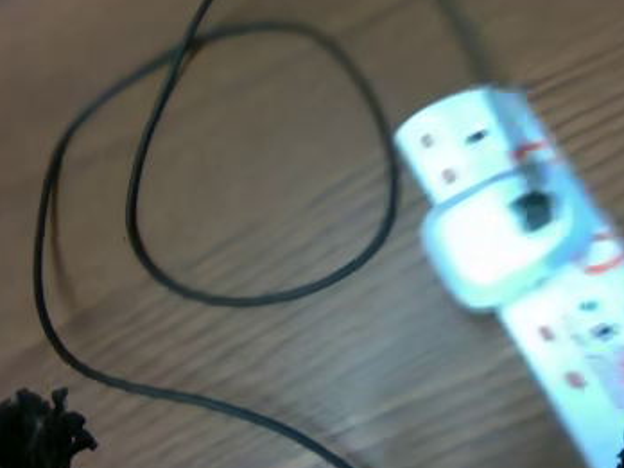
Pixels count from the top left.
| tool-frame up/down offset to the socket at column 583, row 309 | 7.4 centimeters down |
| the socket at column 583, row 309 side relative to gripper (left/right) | Right |
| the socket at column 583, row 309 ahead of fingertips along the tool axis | 14.5 centimeters |
